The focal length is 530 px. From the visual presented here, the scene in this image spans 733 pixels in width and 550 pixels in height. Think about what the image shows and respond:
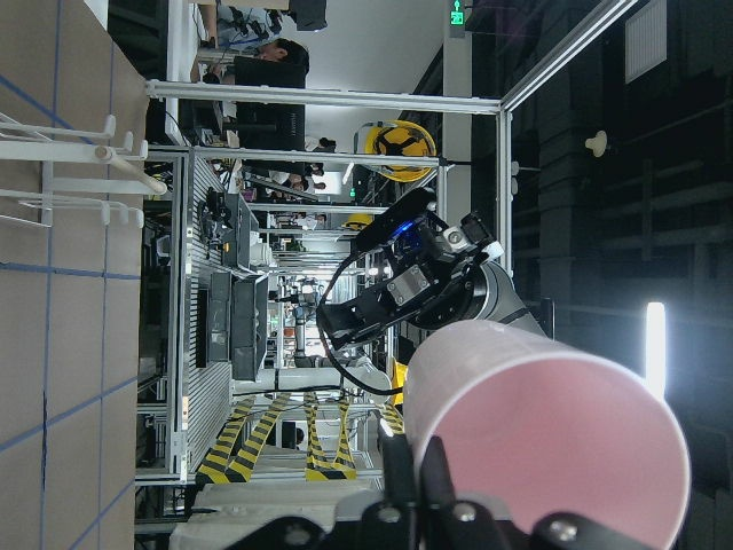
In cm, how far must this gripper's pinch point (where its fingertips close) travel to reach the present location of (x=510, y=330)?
5.7

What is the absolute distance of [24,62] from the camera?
2.379 ft

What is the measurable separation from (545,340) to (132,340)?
1228 millimetres

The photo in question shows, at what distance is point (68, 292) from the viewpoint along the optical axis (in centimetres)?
88.1

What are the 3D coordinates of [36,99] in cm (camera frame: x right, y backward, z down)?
(-47.9, -75.9, -25.6)

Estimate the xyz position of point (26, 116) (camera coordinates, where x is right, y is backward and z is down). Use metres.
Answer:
(-0.476, -0.735, -0.224)

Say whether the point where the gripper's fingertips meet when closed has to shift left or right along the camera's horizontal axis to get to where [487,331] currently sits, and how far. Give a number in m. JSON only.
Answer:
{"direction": "right", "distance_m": 0.028}

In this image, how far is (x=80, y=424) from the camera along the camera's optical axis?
94.6 cm

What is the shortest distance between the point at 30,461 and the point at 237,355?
1.343 meters

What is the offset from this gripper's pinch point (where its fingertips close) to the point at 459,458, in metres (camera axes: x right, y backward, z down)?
(0.023, -0.051, 0.015)

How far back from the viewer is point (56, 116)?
82.4cm

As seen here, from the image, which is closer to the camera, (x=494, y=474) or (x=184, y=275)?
(x=494, y=474)

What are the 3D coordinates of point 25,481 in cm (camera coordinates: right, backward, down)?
(-49.1, -75.4, 29.2)

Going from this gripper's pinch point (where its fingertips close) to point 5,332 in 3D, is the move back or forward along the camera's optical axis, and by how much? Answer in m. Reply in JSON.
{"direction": "forward", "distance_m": 0.537}

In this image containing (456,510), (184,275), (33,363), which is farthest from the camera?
(184,275)

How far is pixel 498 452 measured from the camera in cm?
21.0

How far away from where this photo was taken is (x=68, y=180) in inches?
31.18

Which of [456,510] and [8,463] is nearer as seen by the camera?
[456,510]

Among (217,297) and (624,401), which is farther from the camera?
(217,297)

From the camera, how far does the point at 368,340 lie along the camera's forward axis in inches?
16.80

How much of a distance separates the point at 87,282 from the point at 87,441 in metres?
0.294

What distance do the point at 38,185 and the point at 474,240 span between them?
69.6cm

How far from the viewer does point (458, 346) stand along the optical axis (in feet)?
0.580

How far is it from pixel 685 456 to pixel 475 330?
7.2cm

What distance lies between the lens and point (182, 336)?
70.98 inches

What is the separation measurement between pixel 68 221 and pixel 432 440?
90.2 centimetres

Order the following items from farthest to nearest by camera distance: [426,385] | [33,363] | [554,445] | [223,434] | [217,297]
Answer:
[223,434] > [217,297] > [33,363] > [554,445] > [426,385]
